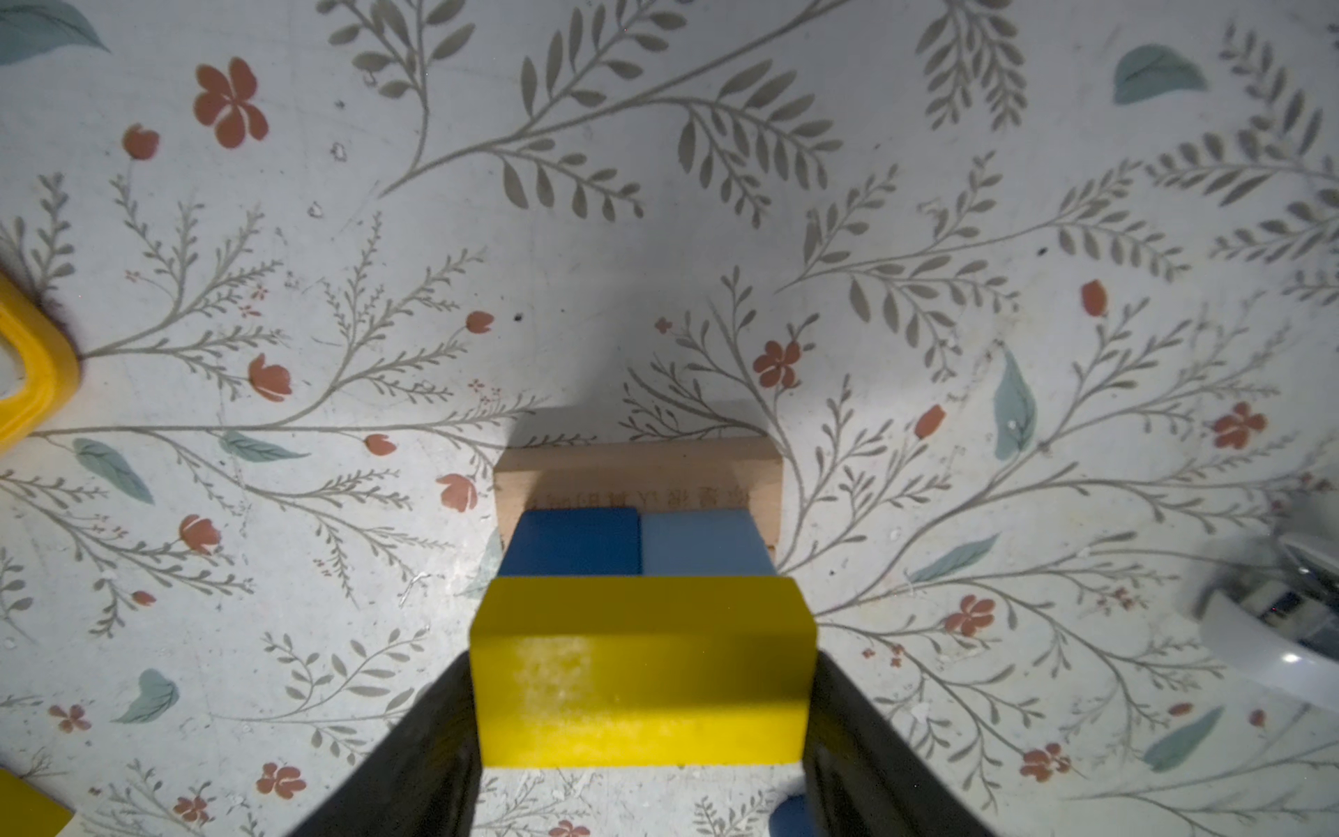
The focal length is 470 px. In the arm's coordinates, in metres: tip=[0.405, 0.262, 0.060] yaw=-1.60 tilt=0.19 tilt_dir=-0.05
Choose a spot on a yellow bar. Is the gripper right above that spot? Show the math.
Yellow bar: at (641, 688)
Going straight down, the gripper lands at: (640, 675)
Error right in the image ≈ 0.000 m
Error up in the image ≈ 0.008 m (measured parallel to the ground, though from here the point appears below the landing spot)
Image right, in the arm's axes = (cos(yaw), sin(yaw)) = (cos(-1.60), sin(-1.60)) = (-0.029, -1.000)
Image up, in the arm's axes = (-sin(yaw), cos(yaw)) = (1.000, -0.029)
Move = error right × image right + error up × image up = 0.000 × (-0.029, -1.000) + 0.008 × (1.000, -0.029) = (0.008, 0.000) m
Goal = tip + move = (0.405, 0.262) + (0.008, 0.000) = (0.413, 0.262) m
Length of the move = √(0.008² + 0.000²) = 0.008 m
Lined up (within 0.02 m)? 0.008 < 0.02, so yes
